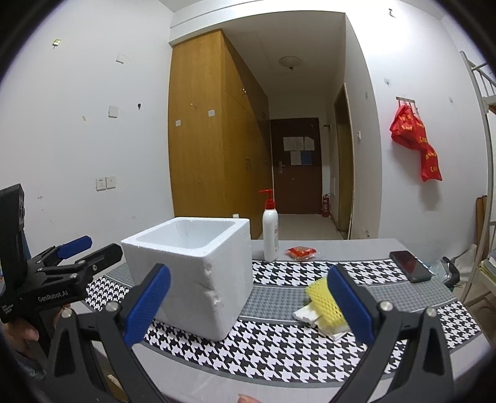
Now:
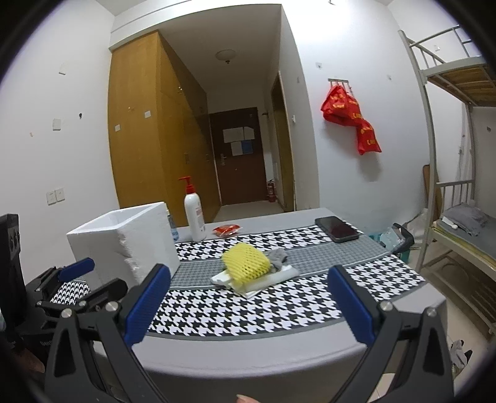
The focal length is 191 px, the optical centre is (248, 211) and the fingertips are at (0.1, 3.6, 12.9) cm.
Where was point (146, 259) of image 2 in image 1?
[225, 289]
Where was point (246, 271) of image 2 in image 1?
[340, 312]
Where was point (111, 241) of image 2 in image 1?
[191, 269]
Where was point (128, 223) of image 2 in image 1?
[215, 249]
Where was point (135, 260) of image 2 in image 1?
[217, 292]
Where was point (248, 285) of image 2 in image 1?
[338, 327]
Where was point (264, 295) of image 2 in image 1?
[350, 337]
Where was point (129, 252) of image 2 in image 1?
[212, 284]
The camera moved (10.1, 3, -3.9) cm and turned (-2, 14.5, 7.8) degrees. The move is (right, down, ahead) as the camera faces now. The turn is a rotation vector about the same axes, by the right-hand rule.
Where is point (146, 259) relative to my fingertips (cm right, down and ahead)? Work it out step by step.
Match in image 1: (225, 289)
Lens distortion: too large to triangulate
Depth ~ 29.9 cm
Right of the camera ~ -18.4 cm
Down from the camera ~ 8.7 cm
Offset = (right, down, depth) - fingertips = (-18.4, 8.7, 29.9) - (0.1, 3.6, 12.9) = (-18.5, 5.1, 17.0) cm
Between the fingers? no
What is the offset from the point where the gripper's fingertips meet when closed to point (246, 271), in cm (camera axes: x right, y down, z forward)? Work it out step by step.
Match in image 1: (340, 312)
Lens distortion: too large to triangulate
Depth ~ 31.4 cm
Right of the camera ~ -0.3 cm
Down from the camera ~ 10.2 cm
Offset = (right, down, depth) - fingertips = (-0.3, 10.2, 31.4) - (0.1, 3.6, 12.9) = (-0.4, 6.6, 18.5) cm
Between the fingers? no
